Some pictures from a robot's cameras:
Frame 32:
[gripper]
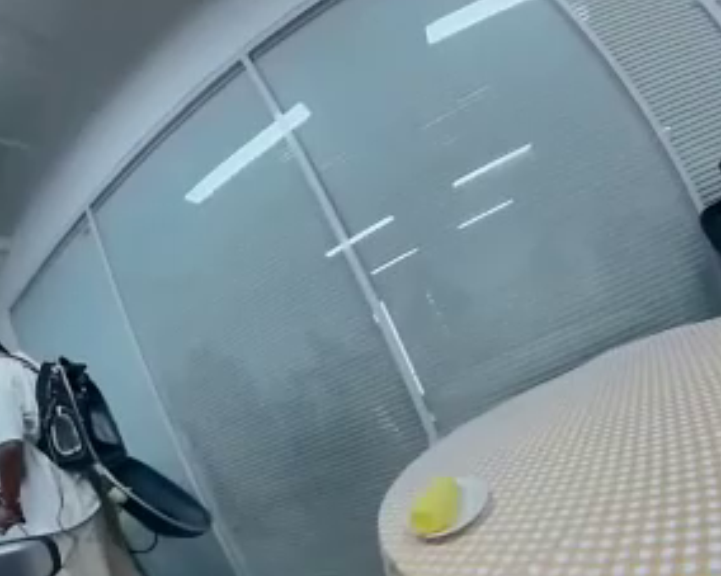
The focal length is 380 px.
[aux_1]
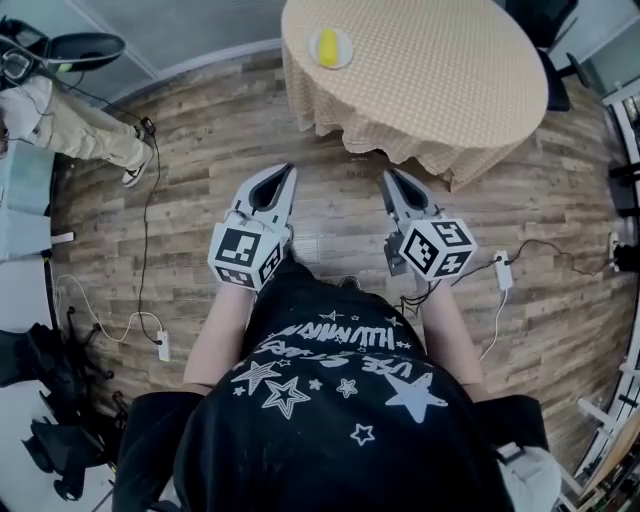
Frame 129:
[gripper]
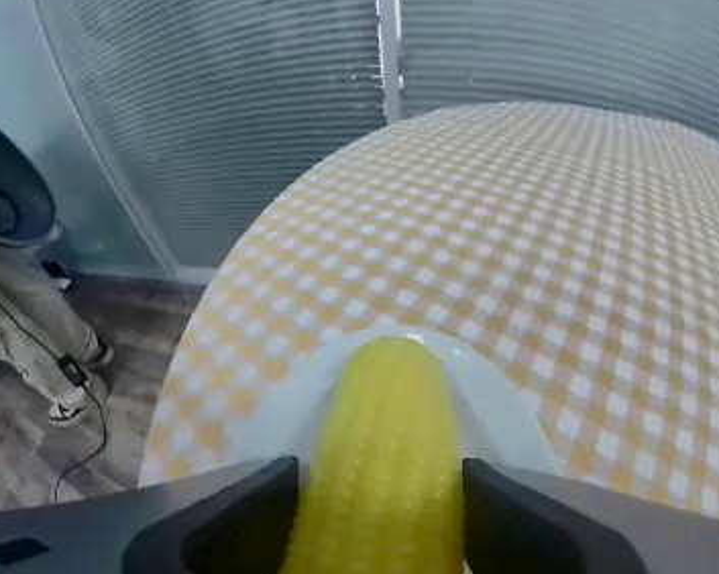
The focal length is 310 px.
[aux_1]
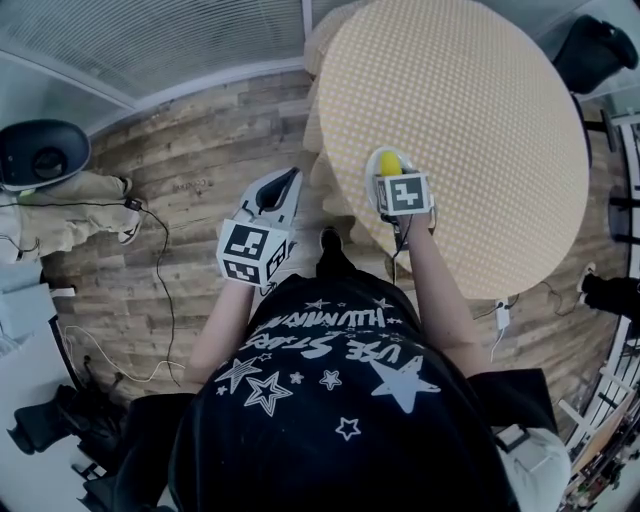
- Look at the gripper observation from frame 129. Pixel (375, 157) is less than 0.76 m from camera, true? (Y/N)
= Y.
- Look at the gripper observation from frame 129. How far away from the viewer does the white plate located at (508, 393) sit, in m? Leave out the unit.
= 0.11
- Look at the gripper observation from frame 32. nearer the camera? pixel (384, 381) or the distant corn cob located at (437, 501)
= distant corn cob located at (437, 501)
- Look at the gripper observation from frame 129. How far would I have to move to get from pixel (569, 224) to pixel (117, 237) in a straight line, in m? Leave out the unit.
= 1.69
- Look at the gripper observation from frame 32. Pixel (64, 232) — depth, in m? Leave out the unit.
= 1.76
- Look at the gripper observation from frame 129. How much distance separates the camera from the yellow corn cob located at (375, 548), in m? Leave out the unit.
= 0.06
